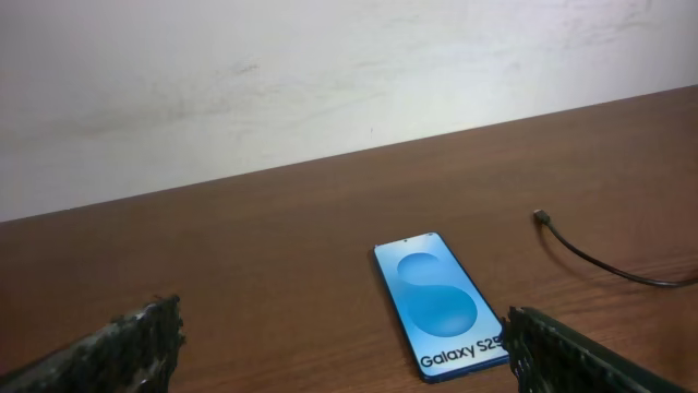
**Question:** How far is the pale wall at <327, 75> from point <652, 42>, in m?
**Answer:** 0.586

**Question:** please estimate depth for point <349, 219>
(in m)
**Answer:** 0.452

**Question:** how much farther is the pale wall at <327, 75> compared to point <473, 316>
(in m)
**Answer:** 0.279

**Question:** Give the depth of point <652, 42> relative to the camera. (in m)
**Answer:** 0.627

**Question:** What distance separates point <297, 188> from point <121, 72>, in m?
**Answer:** 0.310

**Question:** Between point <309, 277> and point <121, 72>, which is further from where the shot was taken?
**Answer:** point <121, 72>

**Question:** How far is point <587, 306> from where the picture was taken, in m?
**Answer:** 0.290

